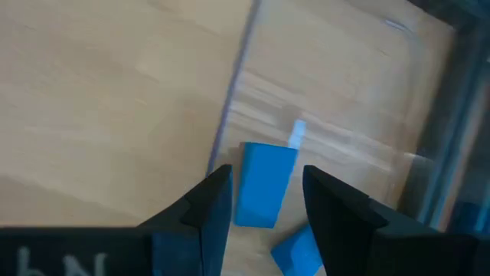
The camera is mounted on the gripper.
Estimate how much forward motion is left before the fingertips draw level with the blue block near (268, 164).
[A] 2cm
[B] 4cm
B
